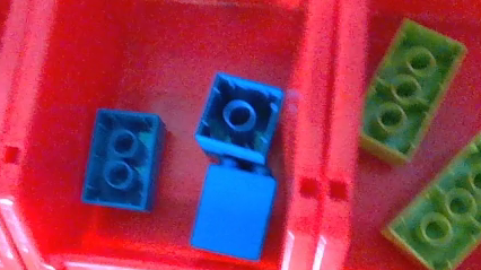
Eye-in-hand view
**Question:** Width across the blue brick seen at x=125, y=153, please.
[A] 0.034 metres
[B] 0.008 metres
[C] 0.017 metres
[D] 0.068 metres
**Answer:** [A] 0.034 metres

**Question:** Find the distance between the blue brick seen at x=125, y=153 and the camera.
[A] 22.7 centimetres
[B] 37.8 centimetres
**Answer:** [A] 22.7 centimetres

